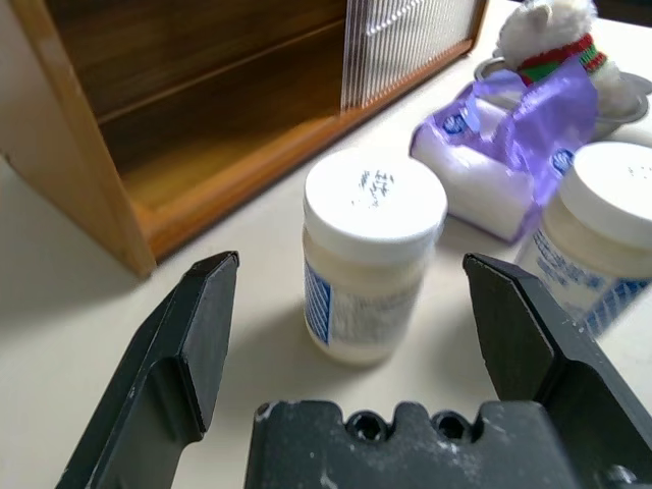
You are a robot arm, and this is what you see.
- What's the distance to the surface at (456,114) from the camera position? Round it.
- 26 cm
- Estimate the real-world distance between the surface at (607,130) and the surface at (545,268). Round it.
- 21 cm
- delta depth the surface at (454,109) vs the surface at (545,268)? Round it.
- 9 cm
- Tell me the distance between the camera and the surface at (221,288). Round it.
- 10 cm
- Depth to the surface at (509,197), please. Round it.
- 24 cm
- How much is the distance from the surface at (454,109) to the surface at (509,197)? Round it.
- 7 cm
